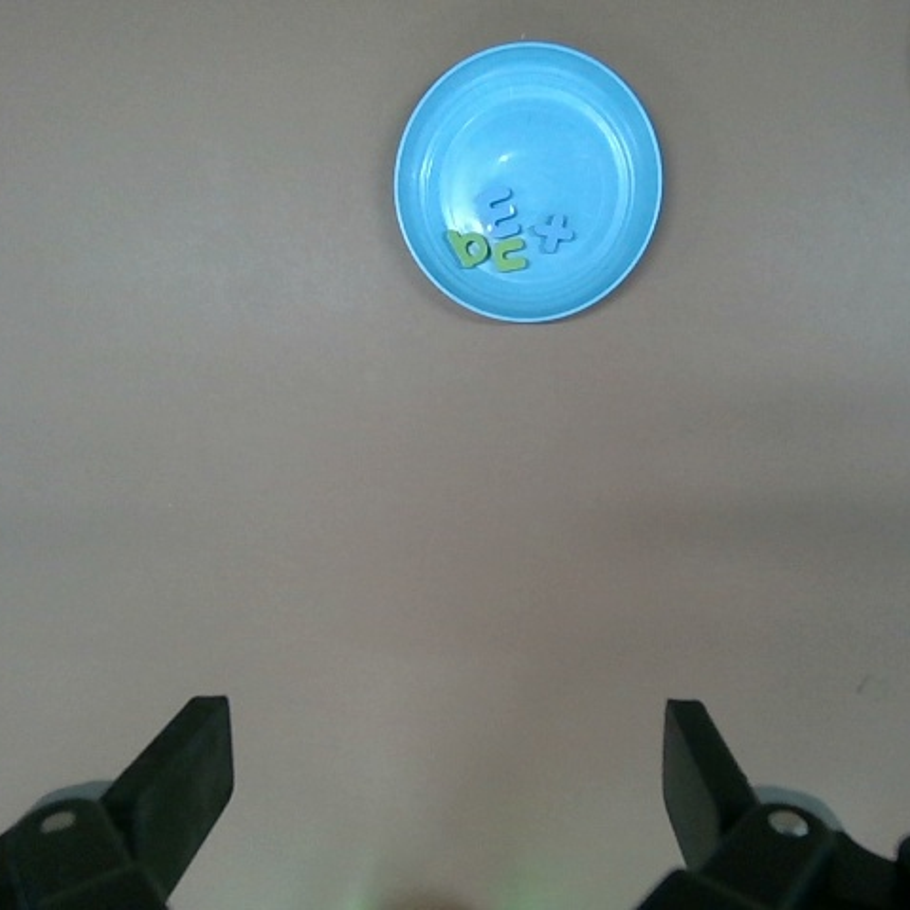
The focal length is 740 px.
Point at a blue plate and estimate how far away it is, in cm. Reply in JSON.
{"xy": [527, 169], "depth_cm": 56.2}
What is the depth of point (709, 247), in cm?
57.2
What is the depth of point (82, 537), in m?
0.641
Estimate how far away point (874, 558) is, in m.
0.614
